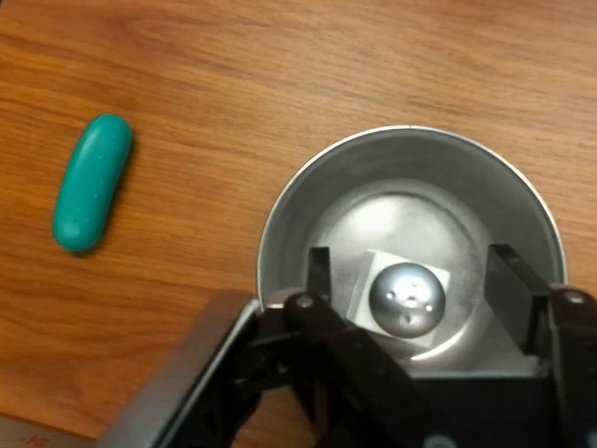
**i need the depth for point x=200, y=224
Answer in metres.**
0.247 m

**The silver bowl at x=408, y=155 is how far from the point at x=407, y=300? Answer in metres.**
0.067 m

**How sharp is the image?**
Slightly soft and grainy

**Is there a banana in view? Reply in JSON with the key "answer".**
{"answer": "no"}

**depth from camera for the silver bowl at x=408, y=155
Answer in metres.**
0.202 m

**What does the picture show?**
A black gripper reaches over a round metal bowl holding a shiny silver ball-like object and a white square piece, with a teal rounded object beside it on a wood-grain surface.

